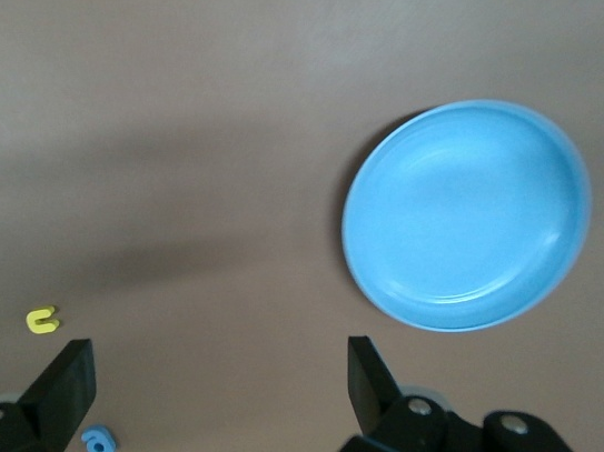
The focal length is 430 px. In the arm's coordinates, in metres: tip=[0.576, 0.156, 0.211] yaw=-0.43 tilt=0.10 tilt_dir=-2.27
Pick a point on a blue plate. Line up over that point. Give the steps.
Blue plate: at (468, 204)
Going straight down, the gripper lands at: (241, 203)
Offset right in the picture ≈ 0.193 m
Offset up in the picture ≈ -0.003 m
Picture right, in the arm's axes = (cos(yaw), sin(yaw)) = (cos(-0.43), sin(-0.43)) = (0.909, -0.417)
Picture up, in the arm's axes = (-sin(yaw), cos(yaw)) = (0.417, 0.909)
Move = offset right × picture right + offset up × picture up = 0.193 × (0.909, -0.417) + (-0.003) × (0.417, 0.909) = (0.174, -0.083) m
Goal = tip + move = (0.576, 0.156) + (0.174, -0.083) = (0.750, 0.073) m
Distance to move = √(0.174² + (-0.083)²) = 0.193 m
Already lined up (within 0.02 m)? 0.193 ≥ 0.02, so no
